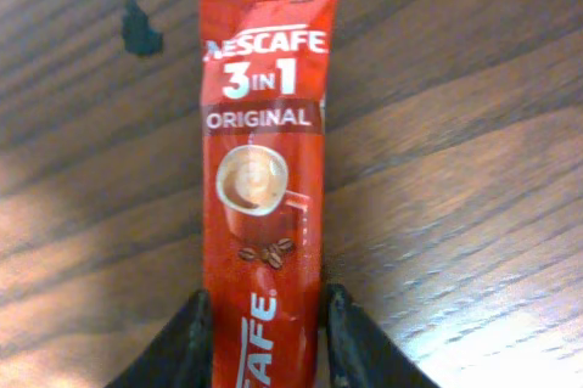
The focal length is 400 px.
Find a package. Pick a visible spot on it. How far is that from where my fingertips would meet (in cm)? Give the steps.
Where the fingertips would meet: pixel (262, 323), depth ≈ 9.5 cm
Package: pixel (268, 11), depth ≈ 8.3 cm
Ahead = object depth - fingertip depth = 8.3 - 9.5 = -1.2 cm
Right of the fingertips ≈ 0.1 cm
Down from the fingertips ≈ -7.0 cm
Straight-line distance = sqrt(ahead^2 + right^2 + down^2) = sqrt((-1.2)^2 + 0.1^2 + (-7.0)^2) = 7.1 cm
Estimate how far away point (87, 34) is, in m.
0.109
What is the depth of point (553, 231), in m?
0.093
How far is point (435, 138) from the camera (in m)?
0.097
